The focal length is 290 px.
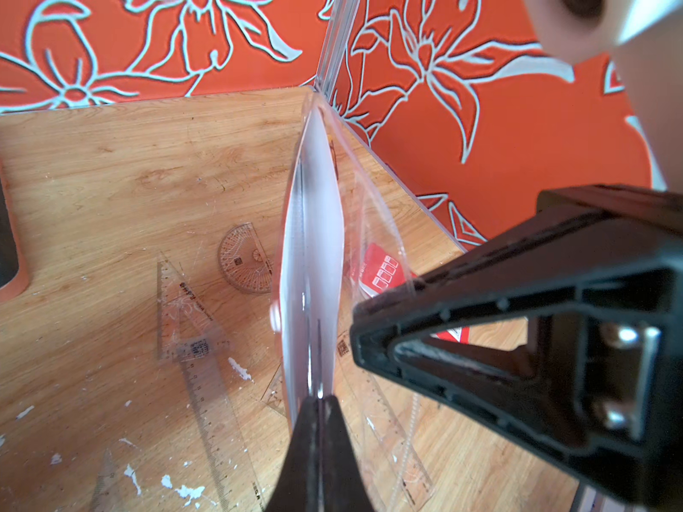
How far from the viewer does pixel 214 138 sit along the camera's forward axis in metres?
0.427

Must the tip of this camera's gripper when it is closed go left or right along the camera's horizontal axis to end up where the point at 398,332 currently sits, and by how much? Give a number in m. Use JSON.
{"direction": "right", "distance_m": 0.025}

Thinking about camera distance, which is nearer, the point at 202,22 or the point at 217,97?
the point at 202,22

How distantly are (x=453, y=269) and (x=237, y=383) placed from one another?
9.55 inches

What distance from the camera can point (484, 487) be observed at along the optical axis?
29.9cm

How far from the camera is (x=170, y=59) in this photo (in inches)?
16.53

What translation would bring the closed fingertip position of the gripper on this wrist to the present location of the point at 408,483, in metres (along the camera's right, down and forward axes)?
(0.068, 0.149, 0.180)

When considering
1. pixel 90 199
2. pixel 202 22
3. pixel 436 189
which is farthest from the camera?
pixel 436 189

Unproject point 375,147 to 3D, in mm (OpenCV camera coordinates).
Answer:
(71, -223, 632)

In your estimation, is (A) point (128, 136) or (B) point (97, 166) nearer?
(B) point (97, 166)

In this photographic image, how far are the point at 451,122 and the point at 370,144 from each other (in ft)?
0.612

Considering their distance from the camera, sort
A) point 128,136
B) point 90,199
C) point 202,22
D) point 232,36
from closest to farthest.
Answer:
point 90,199 < point 128,136 < point 202,22 < point 232,36

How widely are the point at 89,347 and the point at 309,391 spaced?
25.5 cm

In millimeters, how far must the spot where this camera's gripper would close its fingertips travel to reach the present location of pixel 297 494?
36

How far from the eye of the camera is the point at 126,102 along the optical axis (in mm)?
408

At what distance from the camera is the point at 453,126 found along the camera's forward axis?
0.501m

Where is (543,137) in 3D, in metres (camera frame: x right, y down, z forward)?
(0.280, -0.157, 0.421)

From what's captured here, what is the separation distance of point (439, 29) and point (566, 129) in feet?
0.780

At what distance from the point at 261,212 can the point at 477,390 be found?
34.2cm

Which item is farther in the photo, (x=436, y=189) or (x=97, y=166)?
(x=436, y=189)

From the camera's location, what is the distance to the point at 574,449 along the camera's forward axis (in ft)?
0.289

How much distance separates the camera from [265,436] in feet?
0.836

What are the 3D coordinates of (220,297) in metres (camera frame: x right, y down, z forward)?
(-0.133, 0.041, 0.304)

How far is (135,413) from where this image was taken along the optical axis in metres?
0.229

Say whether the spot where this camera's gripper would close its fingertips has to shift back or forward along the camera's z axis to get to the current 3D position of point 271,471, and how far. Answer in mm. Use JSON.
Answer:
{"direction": "forward", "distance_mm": 147}

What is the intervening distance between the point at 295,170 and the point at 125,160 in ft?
1.194

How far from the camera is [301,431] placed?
0.255 feet
